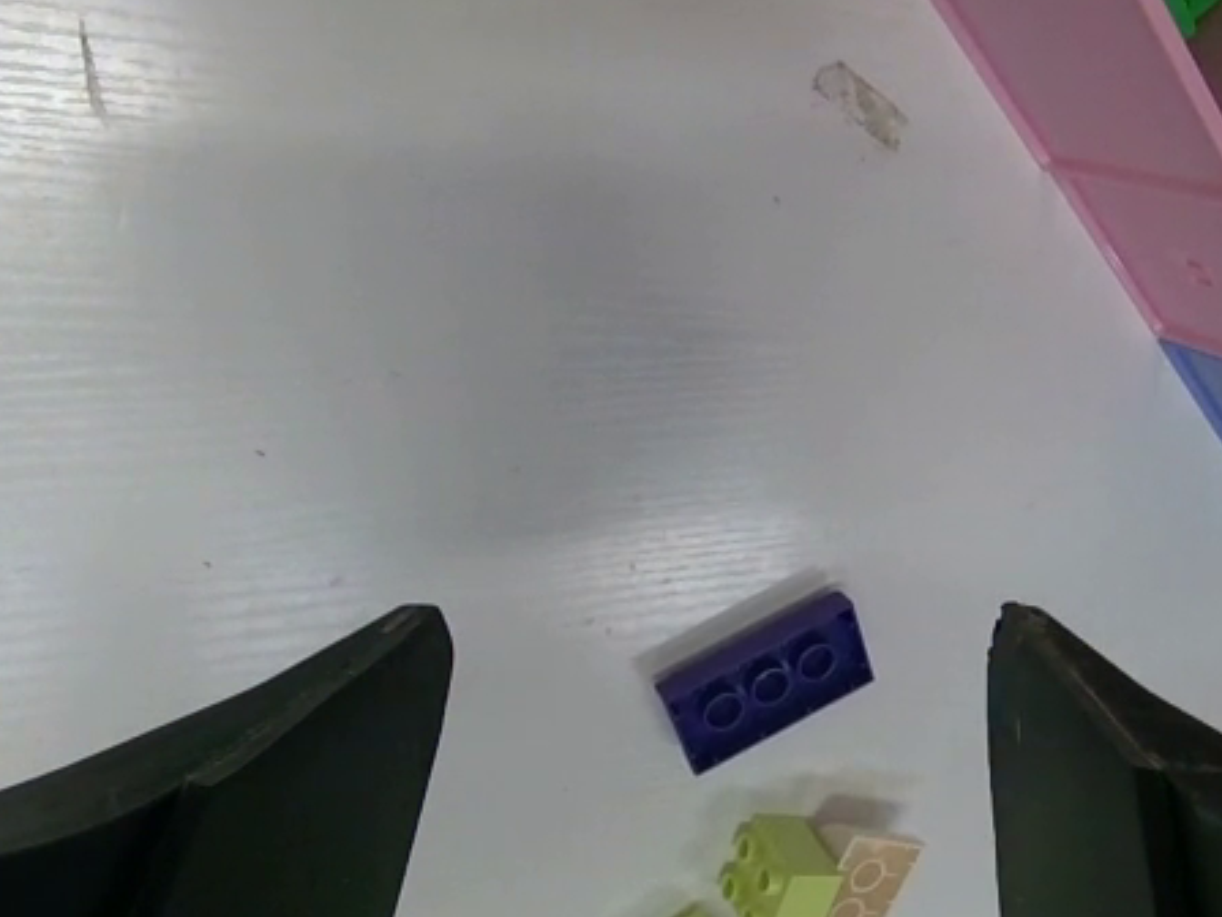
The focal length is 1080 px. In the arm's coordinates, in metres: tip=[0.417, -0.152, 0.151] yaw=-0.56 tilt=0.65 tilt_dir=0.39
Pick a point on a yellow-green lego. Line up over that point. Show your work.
Yellow-green lego: pixel (781, 882)
Spot straight below the gripper: (479, 404)
Error right in the image ≈ 0.076 m
Error up in the image ≈ -0.154 m
Image right, in the arm's axes = (cos(yaw), sin(yaw)) = (cos(-0.56), sin(-0.56)) = (0.847, -0.531)
Image up, in the arm's axes = (-sin(yaw), cos(yaw)) = (0.531, 0.847)
Move = error right · image right + error up · image up = 0.076 · (0.847, -0.531) + (-0.154) · (0.531, 0.847) = (-0.017, -0.171) m
Goal = tip + move = (0.417, -0.152) + (-0.017, -0.171) = (0.400, -0.323) m
Length of the move = √((-0.017)² + (-0.171)²) = 0.172 m
Lined up before moving (within 0.02 m)? 0.172 ≥ 0.02, so no
